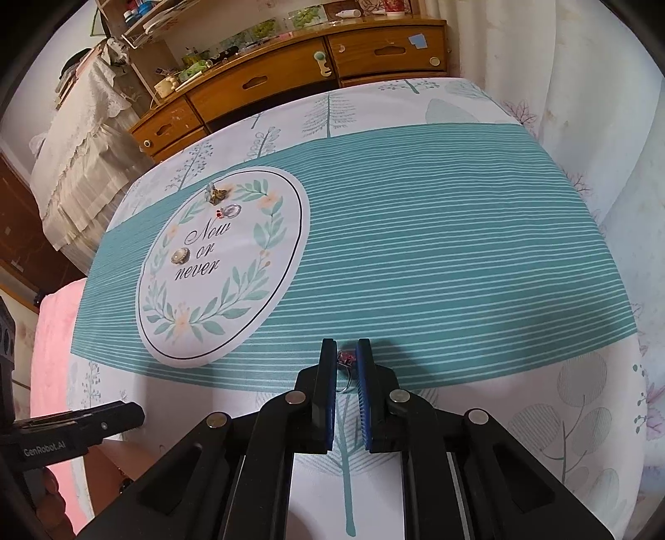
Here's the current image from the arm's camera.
Question: Which would the camera see as farther away: the printed tablecloth at (415, 233) or the surface at (516, 99)?
Answer: The surface at (516, 99).

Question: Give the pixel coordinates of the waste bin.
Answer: Can't see any waste bin.

Question: If I drew a straight line from the surface at (518, 174) to the surface at (193, 352), how long would it be?
Answer: Around 29.2 cm.

